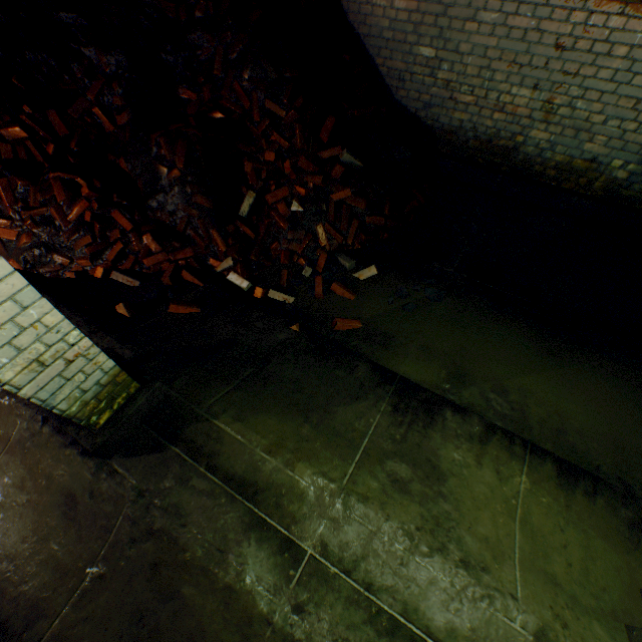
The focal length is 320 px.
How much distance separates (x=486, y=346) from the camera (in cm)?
356

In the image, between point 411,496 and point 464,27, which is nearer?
point 411,496

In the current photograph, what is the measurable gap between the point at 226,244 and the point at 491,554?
12.8ft

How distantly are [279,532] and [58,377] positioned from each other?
169 centimetres

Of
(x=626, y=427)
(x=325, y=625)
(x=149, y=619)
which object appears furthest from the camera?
(x=626, y=427)

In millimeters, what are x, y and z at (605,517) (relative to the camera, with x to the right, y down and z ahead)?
(2236, 1542, 2523)

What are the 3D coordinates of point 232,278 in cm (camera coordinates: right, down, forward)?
(-112, -54, 404)

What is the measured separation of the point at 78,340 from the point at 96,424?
0.77m

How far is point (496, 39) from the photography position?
134 inches

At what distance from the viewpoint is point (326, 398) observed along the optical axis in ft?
9.89

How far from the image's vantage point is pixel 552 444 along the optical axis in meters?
2.97

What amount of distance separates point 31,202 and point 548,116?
5.91 m

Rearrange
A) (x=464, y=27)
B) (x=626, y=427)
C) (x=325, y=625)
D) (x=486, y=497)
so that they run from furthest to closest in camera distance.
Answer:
(x=464, y=27) > (x=626, y=427) > (x=486, y=497) > (x=325, y=625)

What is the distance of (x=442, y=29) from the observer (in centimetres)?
357

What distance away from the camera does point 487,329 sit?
369 centimetres

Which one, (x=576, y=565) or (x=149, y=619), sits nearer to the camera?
(x=149, y=619)

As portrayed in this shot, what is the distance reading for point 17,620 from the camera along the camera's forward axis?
2168 mm

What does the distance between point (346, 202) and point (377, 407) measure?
2645 millimetres

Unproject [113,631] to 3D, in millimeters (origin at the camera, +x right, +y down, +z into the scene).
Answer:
(-1359, 2036, 2105)

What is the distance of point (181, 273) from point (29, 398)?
7.95 ft

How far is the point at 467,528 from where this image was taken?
7.66 ft

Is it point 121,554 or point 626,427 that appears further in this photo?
point 626,427

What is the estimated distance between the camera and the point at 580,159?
3.76 metres
